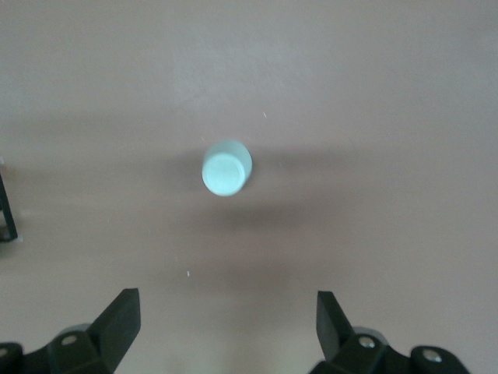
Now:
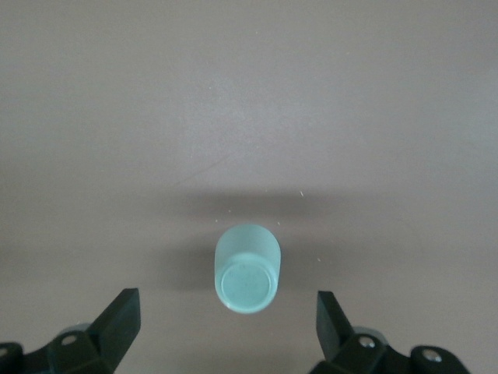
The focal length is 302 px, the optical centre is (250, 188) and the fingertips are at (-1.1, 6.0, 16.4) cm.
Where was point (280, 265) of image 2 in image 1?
[252, 169]
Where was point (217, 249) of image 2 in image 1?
[204, 159]
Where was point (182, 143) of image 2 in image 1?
[171, 80]
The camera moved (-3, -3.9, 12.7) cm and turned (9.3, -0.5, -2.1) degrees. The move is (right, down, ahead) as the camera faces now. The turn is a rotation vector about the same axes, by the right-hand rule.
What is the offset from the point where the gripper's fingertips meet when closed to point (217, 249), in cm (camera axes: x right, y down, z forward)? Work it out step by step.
In image 1: (204, 159)
Lens distortion: small
Without the rotation = (204, 159) rotated by (-9.3, 0.5, 2.1) degrees = (207, 207)
Parallax in y = 207 - 249 = -42 px
Pixels from centre = 207 - 188 = 19 px
Depth = (focal length · move down - pixels from centre · move ahead) / parallax = (302 · (-3.9) - 19 · 12.7) / (-42) = (-1177.8 - 241.3) / (-42) = -1419.1 / (-42) = 33.8 cm
Right of the camera = (x - centre x) · depth / focal length = (217 - 250) · 33.8 / 302 = -3.7 cm
Down from the camera = (y - centre y) · depth / focal length = (249 - 188) · 33.8 / 302 = 6.8 cm
From the fingertips = (right, down, depth) - fingertips = (-3.7, 6.8, 33.8) - (-1.1, 6.0, 16.4) = (-2.6, 0.8, 17.4) cm
If I closed now, would that point be between the fingertips? no
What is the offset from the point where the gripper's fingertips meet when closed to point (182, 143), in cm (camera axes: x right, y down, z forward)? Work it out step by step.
In image 1: (171, 80)
Lens distortion: small
Without the rotation = (171, 80) rotated by (-9.3, 0.5, 2.1) degrees = (180, 130)
Parallax in y = 130 - 143 = -13 px
Pixels from centre = 130 - 188 = -58 px
Depth = (focal length · move down - pixels from centre · move ahead) / parallax = (302 · (-3.9) - (-58) · 12.7) / (-13) = (-1177.8 - (-736.6)) / (-13) = -441.2 / (-13) = 33.9 cm
Right of the camera = (x - centre x) · depth / focal length = (182 - 250) · 33.9 / 302 = -7.6 cm
Down from the camera = (y - centre y) · depth / focal length = (143 - 188) · 33.9 / 302 = -5.1 cm
From the fingertips = (right, down, depth) - fingertips = (-7.6, -5.1, 33.9) - (-1.1, 6.0, 16.4) = (-6.5, -11.1, 17.5) cm
If I closed now, would that point be between the fingertips? no
